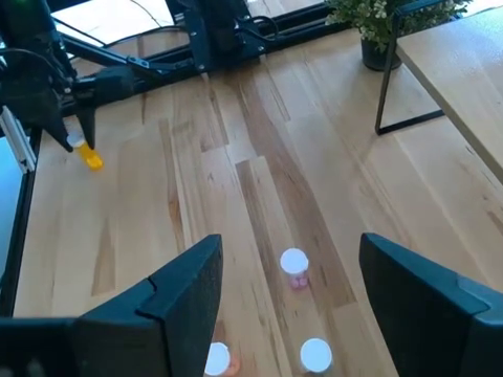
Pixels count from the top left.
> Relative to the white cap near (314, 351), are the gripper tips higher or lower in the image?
higher
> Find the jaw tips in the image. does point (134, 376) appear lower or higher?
lower
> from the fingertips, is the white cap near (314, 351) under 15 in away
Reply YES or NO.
YES
